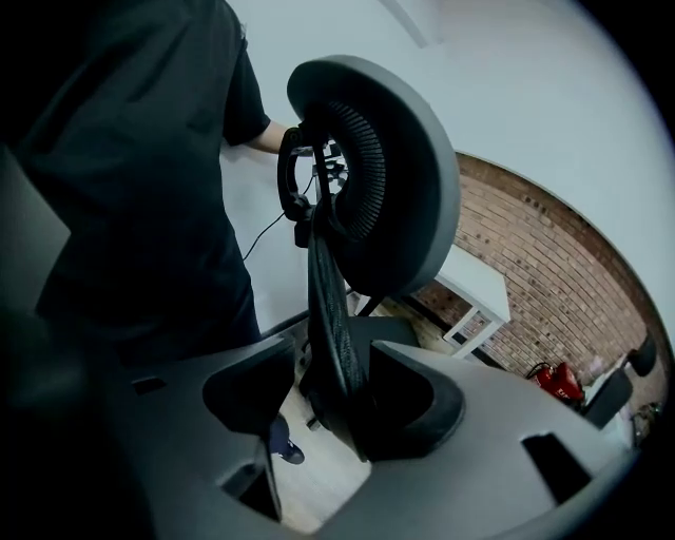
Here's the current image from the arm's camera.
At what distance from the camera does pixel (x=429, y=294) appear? About 140.0cm.
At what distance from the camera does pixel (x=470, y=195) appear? About 91.6cm.
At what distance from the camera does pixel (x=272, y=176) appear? About 52.8cm.
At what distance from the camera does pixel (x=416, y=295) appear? About 150.2cm.
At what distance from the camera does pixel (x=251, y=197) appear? About 51.9cm.
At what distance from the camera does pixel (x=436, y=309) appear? About 138.2cm.
